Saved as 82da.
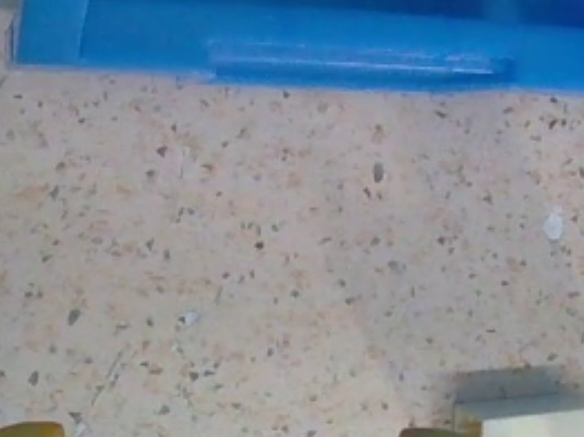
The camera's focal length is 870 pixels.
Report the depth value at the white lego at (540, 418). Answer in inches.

~10.5 inches

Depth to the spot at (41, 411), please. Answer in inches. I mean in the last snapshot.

~8.9 inches

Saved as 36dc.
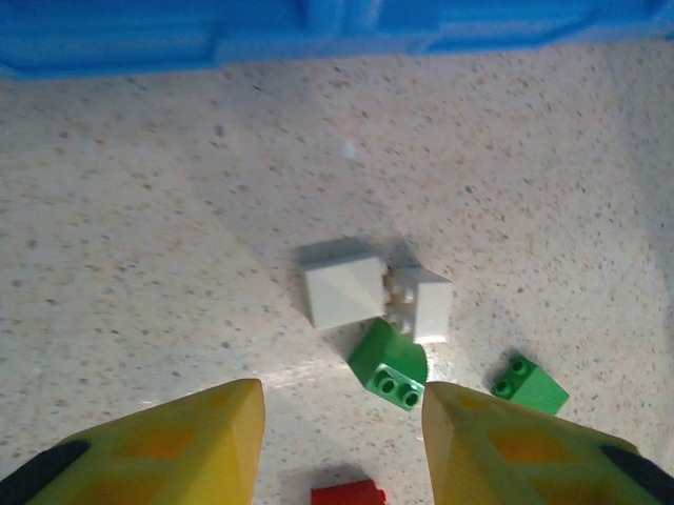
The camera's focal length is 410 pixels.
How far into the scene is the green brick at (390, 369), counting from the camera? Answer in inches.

~8.0 inches

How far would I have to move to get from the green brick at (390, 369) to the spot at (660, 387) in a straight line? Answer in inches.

~9.5 inches

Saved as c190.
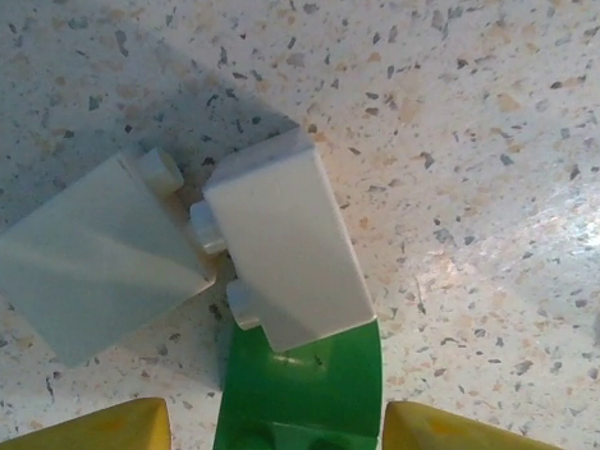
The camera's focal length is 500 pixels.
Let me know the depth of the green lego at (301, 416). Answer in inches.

~3.7 inches

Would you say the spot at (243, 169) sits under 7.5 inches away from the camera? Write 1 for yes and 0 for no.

1

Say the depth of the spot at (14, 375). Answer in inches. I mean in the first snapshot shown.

~8.7 inches

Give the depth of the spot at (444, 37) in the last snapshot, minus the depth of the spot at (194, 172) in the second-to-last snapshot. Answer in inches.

-3.4 inches

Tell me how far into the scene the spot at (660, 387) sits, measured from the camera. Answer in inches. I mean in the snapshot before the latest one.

~12.0 inches

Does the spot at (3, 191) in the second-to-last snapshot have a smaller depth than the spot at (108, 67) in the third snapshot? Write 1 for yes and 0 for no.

0

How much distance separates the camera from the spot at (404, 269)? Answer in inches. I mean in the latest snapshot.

~4.6 inches

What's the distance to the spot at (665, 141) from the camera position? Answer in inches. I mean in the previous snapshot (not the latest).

~10.4 inches

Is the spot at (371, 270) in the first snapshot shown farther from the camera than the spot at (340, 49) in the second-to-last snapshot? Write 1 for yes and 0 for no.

1

